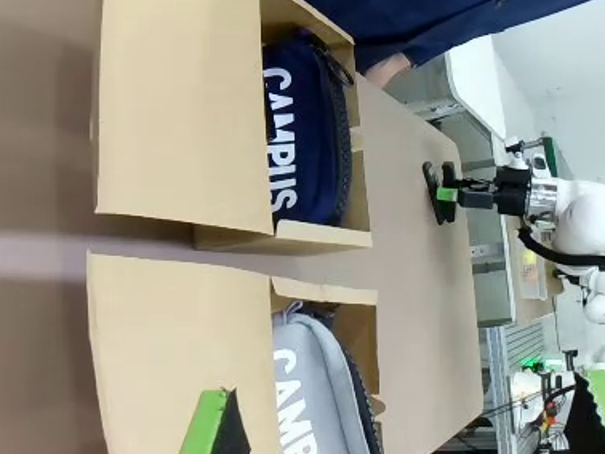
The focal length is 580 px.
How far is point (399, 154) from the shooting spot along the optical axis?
0.936 meters

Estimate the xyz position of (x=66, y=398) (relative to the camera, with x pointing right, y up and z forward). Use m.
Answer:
(-0.165, -0.116, 0.367)

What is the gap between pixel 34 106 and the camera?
37.8 cm

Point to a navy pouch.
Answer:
(295,136)

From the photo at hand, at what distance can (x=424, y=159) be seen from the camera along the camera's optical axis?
1.033m

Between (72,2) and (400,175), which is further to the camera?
(400,175)

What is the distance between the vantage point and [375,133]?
86.3cm

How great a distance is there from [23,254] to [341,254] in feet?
1.423

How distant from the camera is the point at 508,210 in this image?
39.39 inches

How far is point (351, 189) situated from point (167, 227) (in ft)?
0.729

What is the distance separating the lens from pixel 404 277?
34.81 inches

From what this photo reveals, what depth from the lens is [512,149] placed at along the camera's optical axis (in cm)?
214.3

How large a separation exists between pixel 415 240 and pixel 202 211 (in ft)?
2.018

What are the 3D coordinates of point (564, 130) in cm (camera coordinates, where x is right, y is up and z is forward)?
(175.9, 67.4, 362.7)

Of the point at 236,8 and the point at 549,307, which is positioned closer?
the point at 236,8

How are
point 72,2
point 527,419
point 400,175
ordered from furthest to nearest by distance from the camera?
point 527,419
point 400,175
point 72,2

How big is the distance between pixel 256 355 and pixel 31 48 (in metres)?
0.277

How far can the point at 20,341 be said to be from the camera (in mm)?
345
